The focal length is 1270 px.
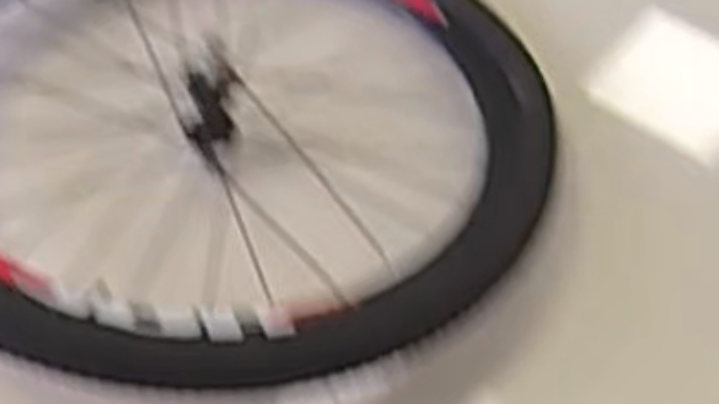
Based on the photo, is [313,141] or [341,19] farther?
[341,19]

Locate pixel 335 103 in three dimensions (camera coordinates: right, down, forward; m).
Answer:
(-0.019, -0.078, 1.005)

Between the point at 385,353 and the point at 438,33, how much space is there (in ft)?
1.10

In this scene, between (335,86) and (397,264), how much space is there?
0.19 m

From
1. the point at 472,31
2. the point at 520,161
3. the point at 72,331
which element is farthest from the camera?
the point at 472,31

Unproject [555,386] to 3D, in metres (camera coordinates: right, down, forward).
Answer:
(0.149, 0.141, 0.967)

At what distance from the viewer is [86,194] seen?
36.59 inches

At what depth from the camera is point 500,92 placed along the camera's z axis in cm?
100.0

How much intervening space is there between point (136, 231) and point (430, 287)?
21.7 cm

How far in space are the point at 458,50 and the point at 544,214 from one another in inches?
7.67

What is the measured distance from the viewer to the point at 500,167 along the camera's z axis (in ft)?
3.13

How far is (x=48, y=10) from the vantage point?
107.1 centimetres

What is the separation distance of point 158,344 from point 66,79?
271 mm

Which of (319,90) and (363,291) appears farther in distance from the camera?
(319,90)

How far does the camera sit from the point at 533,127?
3.152ft

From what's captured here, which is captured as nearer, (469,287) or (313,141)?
(469,287)

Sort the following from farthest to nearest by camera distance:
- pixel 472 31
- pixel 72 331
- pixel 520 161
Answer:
pixel 472 31
pixel 520 161
pixel 72 331

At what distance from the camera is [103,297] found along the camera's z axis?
2.693 ft

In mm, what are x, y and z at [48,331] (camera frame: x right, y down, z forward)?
(-197, 82, 812)

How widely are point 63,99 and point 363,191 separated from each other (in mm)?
239

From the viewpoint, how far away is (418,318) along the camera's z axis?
86.3cm

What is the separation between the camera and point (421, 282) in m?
0.89

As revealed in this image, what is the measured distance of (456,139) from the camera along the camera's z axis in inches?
38.99
